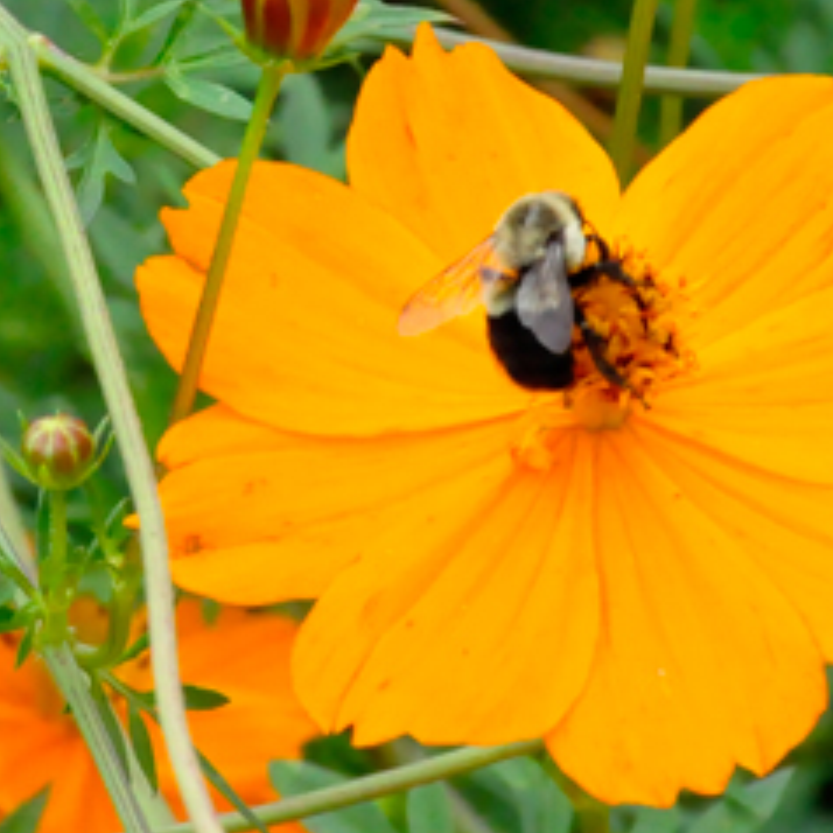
[request] How big is the yellow pollen disc @ (624, 348) along its longest side? In centimetres, please.
[reply] 1.6 cm.
[request] How far back from the lens is the orange cosmos flower @ (607, 484)?
(A) 15.6 cm (B) 23.4 cm (C) 52.2 cm (D) 34.9 cm
[reply] B
[request] Compute the norm of the vector from the yellow pollen disc @ (624, 348) to the orange cosmos flower @ (607, 484). In centimetres, please.
[reply] 0.9 cm.
[request] Please tell me the depth of the yellow pollen disc @ (624, 348) as seen from the camera.
(A) 23.3 cm (B) 34.2 cm
[reply] A
